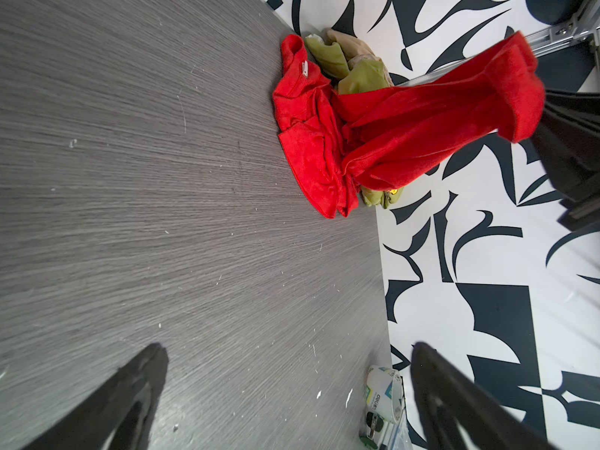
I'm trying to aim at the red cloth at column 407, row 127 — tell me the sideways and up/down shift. Right: 15.2 centimetres, then up: 4.1 centimetres
